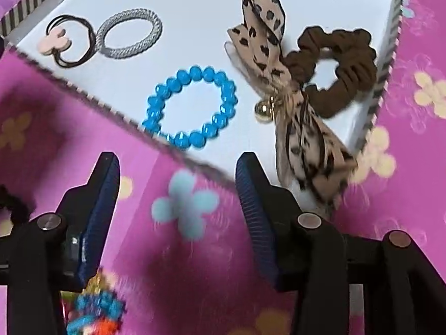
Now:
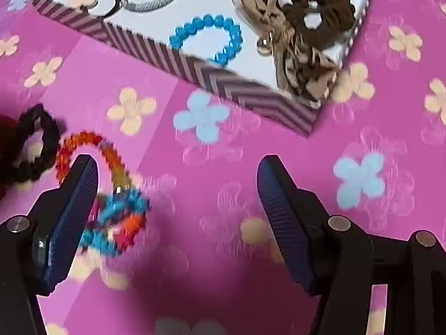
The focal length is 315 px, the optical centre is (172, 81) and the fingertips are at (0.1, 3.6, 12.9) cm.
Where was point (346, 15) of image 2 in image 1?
[367, 72]
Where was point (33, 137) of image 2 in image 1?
[1, 215]
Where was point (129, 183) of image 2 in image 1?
[101, 285]
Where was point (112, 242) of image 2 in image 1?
out of view
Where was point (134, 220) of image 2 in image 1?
[108, 325]
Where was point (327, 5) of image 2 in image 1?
[343, 54]
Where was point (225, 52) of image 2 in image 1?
[215, 122]
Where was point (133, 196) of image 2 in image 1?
[106, 302]
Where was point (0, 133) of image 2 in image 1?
out of view
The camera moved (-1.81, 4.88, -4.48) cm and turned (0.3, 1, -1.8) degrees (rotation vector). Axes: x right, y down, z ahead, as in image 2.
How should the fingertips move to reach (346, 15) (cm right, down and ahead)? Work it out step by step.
Match in image 1: (367, 72)
Lens distortion: too large to triangulate
Depth by eye ≈ 20.6 cm
Right of the camera ≈ 13.0 cm
Down from the camera ≈ -4.9 cm
Offset = (right, down, depth) - fingertips = (13.0, -4.9, 20.6) - (0.1, 3.6, 12.9) = (12.9, -8.5, 7.7) cm
Would the fingertips close on that exact spot? no
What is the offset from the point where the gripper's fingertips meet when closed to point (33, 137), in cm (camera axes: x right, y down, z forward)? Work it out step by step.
Match in image 1: (1, 215)
Lens distortion: too large to triangulate
Depth by eye ≈ 23.6 cm
Right of the camera ≈ -11.4 cm
Down from the camera ≈ 4.6 cm
Offset = (right, down, depth) - fingertips = (-11.4, 4.6, 23.6) - (0.1, 3.6, 12.9) = (-11.5, 1.0, 10.7) cm
Would the fingertips close on that exact spot? no
